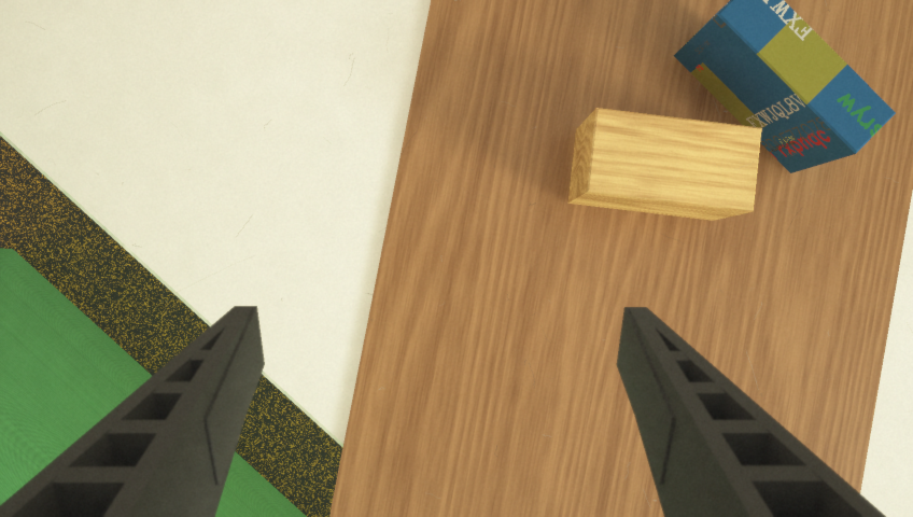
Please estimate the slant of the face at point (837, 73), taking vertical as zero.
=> 90°.
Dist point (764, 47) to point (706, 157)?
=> 48 millimetres.
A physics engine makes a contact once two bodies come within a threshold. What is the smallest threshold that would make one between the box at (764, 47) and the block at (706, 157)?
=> 15 millimetres.
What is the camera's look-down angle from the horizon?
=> 88°.
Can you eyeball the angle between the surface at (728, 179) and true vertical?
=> 90°.
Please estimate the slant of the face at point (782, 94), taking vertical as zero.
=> 0°.
